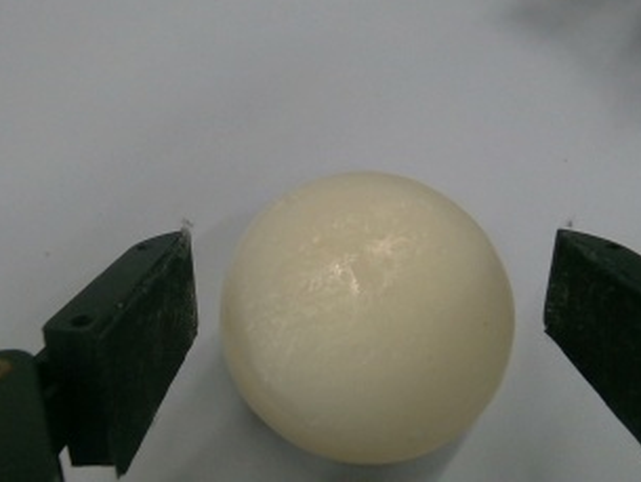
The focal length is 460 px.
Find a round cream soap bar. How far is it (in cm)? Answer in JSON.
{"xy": [368, 297], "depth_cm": 9.4}
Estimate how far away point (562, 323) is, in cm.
9.0
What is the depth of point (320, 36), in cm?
18.2
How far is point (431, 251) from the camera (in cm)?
9.9
